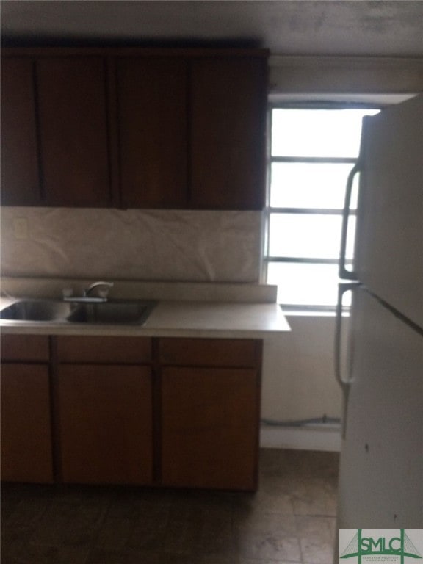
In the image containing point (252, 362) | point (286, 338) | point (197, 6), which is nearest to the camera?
point (197, 6)

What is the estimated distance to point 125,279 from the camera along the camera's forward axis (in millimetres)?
2793

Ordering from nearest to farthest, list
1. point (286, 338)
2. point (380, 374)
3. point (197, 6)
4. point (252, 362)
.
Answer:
point (380, 374), point (197, 6), point (252, 362), point (286, 338)

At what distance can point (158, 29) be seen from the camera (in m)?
2.15

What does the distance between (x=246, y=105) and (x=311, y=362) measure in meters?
1.52

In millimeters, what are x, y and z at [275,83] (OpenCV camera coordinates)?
(354, -1095, 2633)

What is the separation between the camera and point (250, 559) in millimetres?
2035

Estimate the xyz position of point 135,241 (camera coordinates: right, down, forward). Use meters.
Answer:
(-0.44, -0.24, 2.78)

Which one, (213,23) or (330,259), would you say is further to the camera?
(330,259)

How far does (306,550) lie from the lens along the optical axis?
6.86 feet

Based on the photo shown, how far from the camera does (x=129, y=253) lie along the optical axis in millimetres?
2789

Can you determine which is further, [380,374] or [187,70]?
[187,70]

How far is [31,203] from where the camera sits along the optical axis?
251 centimetres

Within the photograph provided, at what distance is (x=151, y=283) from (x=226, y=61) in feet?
4.05

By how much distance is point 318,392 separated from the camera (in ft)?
9.53

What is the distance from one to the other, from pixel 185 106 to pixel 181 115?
47 mm

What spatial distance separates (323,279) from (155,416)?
4.30 ft

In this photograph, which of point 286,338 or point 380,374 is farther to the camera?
point 286,338

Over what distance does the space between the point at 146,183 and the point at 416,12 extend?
138 cm

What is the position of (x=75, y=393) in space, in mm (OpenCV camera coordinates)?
(-659, 542, 2311)

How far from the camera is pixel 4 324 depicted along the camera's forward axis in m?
2.24

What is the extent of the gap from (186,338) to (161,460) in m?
0.63

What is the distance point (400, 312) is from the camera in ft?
3.83
